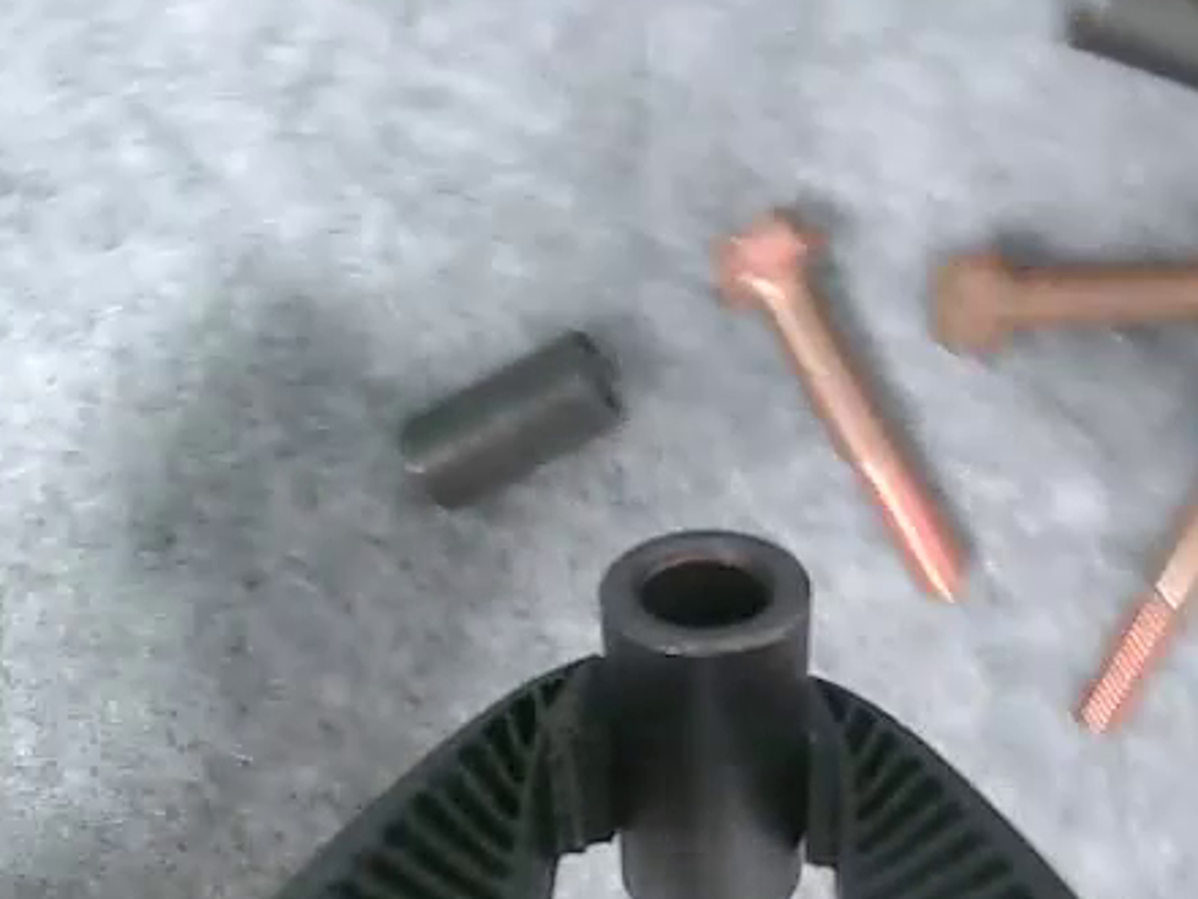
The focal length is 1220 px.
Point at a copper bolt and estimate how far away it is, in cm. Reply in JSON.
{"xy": [761, 262], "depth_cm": 19.5}
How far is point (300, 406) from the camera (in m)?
0.22
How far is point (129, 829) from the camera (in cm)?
24.1
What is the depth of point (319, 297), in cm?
21.3
